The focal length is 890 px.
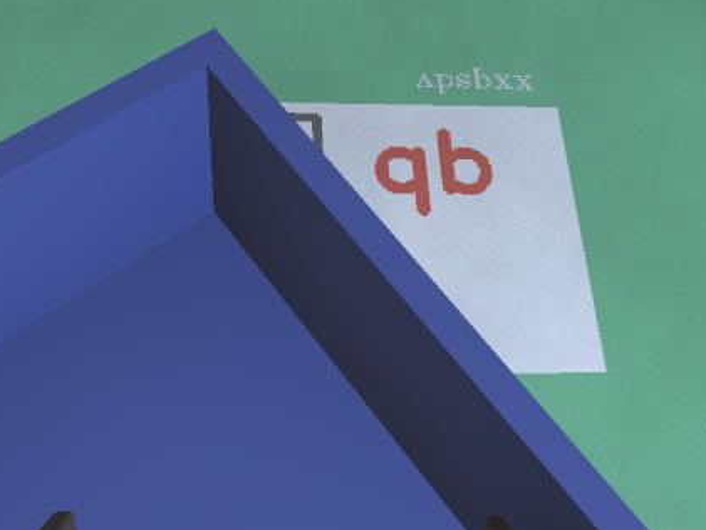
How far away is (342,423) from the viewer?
17.4 cm

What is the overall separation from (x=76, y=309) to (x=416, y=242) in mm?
73

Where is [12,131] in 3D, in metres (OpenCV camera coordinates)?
(-0.075, -0.029, 0.195)

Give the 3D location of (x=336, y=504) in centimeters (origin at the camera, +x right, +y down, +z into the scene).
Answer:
(-0.3, 4.4, 16.7)

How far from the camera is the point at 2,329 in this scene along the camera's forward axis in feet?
0.55

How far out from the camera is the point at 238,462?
168mm

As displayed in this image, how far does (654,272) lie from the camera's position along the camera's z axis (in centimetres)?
19.9

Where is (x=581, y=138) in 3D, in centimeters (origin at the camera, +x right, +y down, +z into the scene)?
(5.4, -3.0, 21.2)

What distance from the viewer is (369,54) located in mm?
214

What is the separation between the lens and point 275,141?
5.44 inches

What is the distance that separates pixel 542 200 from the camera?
0.20 meters

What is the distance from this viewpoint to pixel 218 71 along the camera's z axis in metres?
0.14

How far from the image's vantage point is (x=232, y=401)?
17.3 cm
